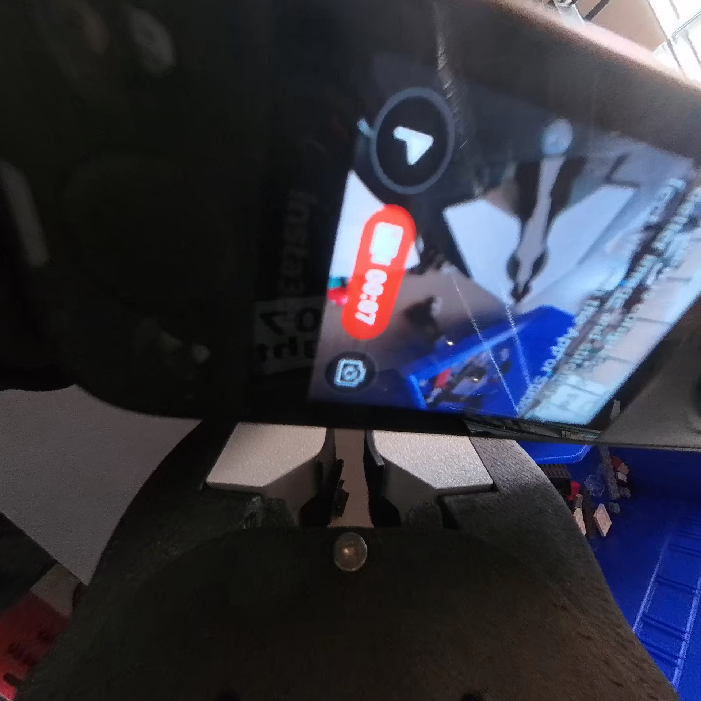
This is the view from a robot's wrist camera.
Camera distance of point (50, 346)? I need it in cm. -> Point (50, 346) sits about 4.3 centimeters away.
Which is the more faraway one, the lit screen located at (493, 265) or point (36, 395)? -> Point (36, 395) is farther.
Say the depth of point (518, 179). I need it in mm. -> Depth: 37 millimeters.
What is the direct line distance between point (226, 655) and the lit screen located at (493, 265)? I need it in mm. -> Straight line: 65 millimeters.
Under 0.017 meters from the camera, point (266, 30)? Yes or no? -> No.
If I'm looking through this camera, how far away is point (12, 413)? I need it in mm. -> About 139 millimeters.
